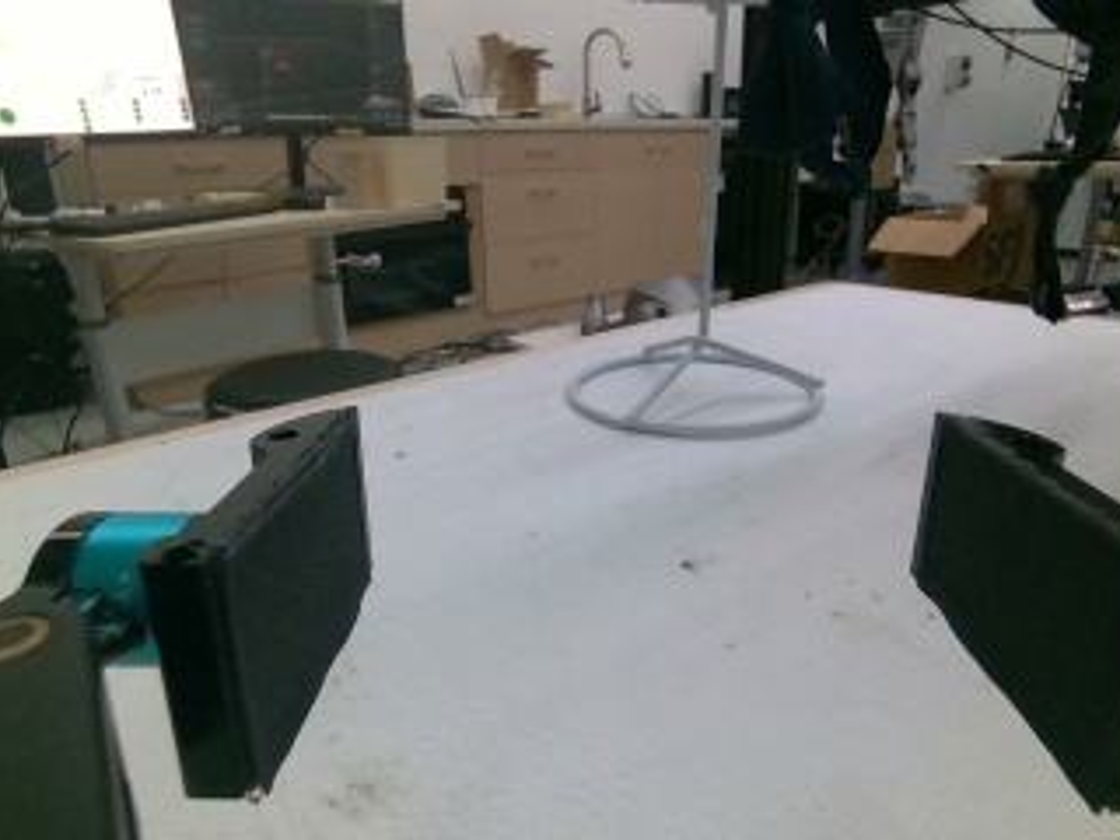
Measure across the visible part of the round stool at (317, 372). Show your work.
Physical size: about 30.3 cm
Edge pixels: (205, 395), (391, 358)
Size in pixels = sqrt((391 - 205)^2 + (395 - 358)^2) = 190 px
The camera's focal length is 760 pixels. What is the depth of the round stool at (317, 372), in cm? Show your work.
Depth = focal length * physical size / size in pixels = 760 * 30.3 / 190 = 121.2 cm
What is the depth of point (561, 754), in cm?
17.5
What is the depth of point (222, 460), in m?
0.343
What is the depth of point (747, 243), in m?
1.778
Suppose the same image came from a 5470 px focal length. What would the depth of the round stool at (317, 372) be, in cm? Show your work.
Depth = focal length * physical size / size in pixels = 5470 * 30.3 / 190 = 872.3 cm
